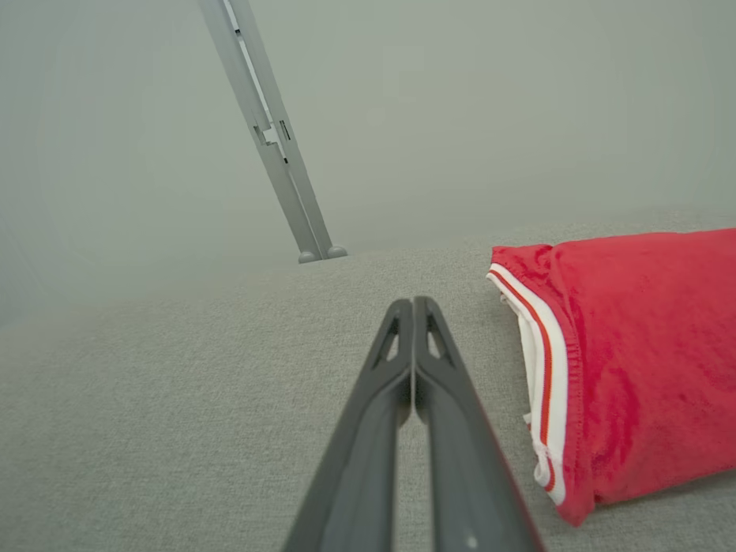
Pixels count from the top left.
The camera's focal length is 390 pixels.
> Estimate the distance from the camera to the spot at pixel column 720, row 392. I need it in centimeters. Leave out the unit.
16.4
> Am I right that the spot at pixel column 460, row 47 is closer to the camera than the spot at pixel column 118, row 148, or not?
yes
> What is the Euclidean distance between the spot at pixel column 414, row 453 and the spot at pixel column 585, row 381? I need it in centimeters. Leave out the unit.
10.2
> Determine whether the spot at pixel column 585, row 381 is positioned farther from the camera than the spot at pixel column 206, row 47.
no
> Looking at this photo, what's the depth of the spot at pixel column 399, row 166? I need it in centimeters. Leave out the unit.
74.3
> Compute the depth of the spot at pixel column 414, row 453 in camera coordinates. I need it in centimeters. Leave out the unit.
22.2
